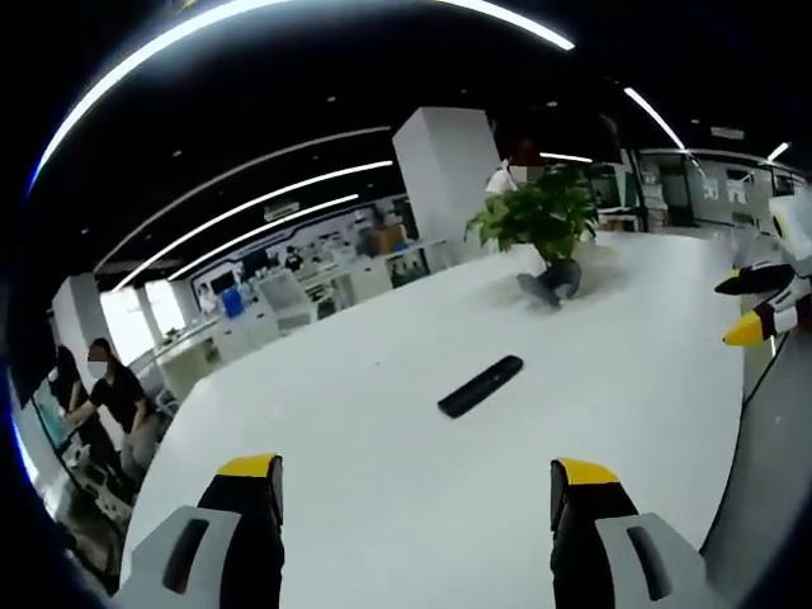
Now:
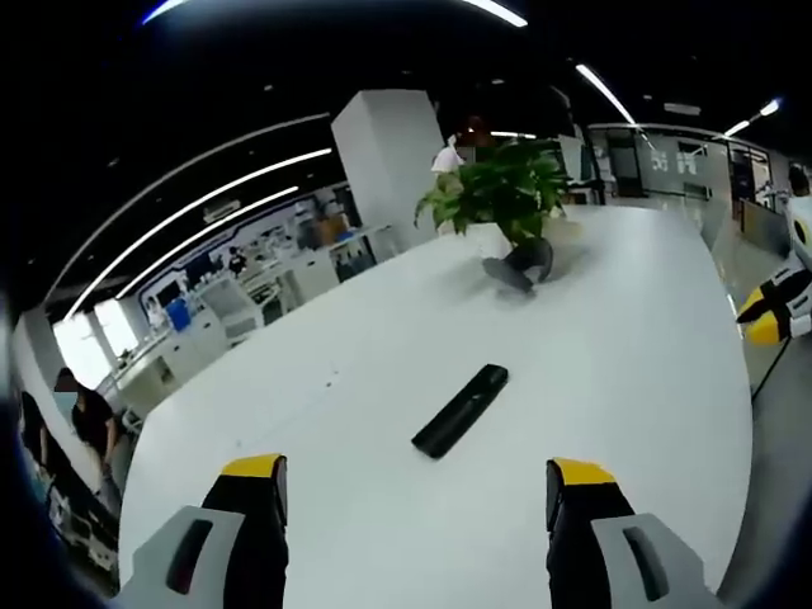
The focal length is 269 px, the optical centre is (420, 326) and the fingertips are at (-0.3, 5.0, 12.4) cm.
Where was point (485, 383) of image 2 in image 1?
[503, 369]
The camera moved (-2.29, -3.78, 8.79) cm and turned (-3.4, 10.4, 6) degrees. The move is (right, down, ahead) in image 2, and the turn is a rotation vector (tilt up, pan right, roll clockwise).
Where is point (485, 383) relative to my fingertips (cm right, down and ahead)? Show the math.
In image 1: (503, 369)
Lens distortion: small
With the camera's turn undone = (503, 369) rotated by (3.4, -10.4, -6) degrees = (455, 345)
Shift in y = 345 - 383 = -38 px
Pixels from centre = 345 - 326 = 19 px
Depth = (focal length * move down - pixels from centre * move ahead) / shift = (269 * (-3.78) - 19 * 8.79) / (-38) = (-1016.82 - 167.01) / (-38) = -1183.83 / (-38) = 31.2 cm
Right of the camera: about 7.8 cm
Down from the camera: about 6.9 cm
Offset = (right, down, depth) - fingertips = (7.8, 6.9, 31.2) - (-0.3, 5.0, 12.4) = (8.1, 1.9, 18.8) cm
Would the fingertips close on that exact spot? no
